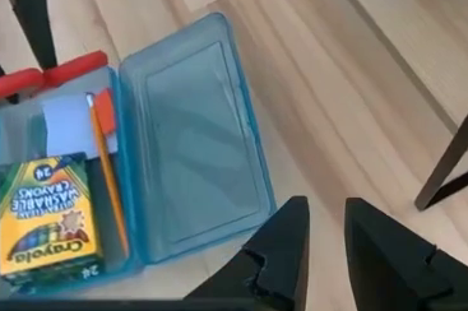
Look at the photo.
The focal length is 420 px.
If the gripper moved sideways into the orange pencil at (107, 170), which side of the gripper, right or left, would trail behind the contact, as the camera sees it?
Right.

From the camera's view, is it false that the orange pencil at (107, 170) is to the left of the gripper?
No.

